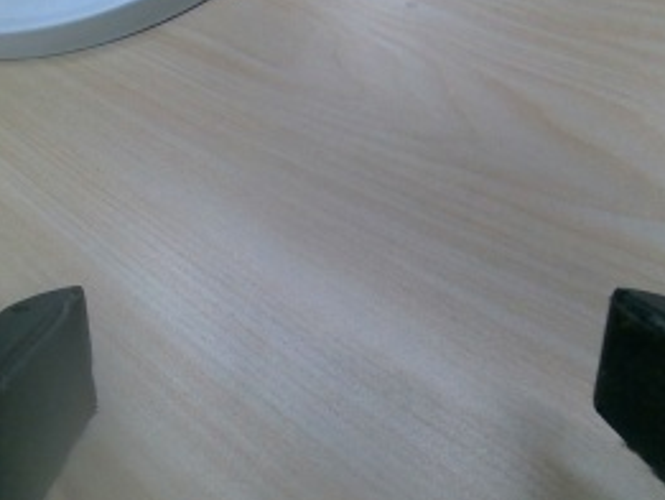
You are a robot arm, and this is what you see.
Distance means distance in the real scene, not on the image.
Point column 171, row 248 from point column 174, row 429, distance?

Somewhere around 2.1 in.

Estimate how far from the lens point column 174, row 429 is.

Depth: 5.0 in.

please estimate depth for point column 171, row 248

6.1 in or so.

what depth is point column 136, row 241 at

Depth: 6.3 in.

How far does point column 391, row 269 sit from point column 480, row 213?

That's roughly 1.1 in.

